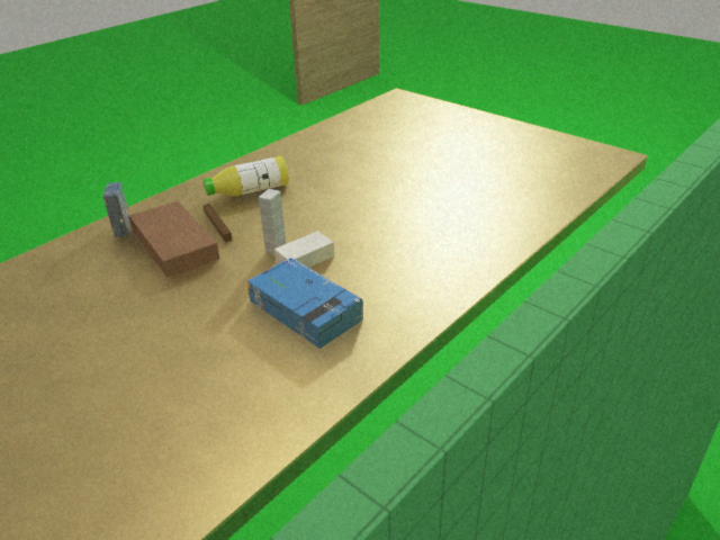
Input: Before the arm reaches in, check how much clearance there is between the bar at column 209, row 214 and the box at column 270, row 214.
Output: Approx. 6.8 centimetres
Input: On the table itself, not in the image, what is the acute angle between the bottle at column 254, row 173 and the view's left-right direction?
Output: Approx. 24°
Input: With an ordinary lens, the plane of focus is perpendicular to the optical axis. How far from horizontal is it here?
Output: Approx. 55°
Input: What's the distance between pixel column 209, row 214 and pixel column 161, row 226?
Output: Approx. 8.8 centimetres
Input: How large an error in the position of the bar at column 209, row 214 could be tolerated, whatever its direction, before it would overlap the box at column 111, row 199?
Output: Approx. 11.8 centimetres
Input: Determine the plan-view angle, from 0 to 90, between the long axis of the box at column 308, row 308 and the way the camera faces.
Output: Approx. 44°
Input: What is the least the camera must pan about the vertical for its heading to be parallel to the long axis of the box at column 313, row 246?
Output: Approx. 53°
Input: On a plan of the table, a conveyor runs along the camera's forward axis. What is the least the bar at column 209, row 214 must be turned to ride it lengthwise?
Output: Approx. 28°
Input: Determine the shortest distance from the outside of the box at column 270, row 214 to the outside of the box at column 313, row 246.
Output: Approx. 1.6 centimetres
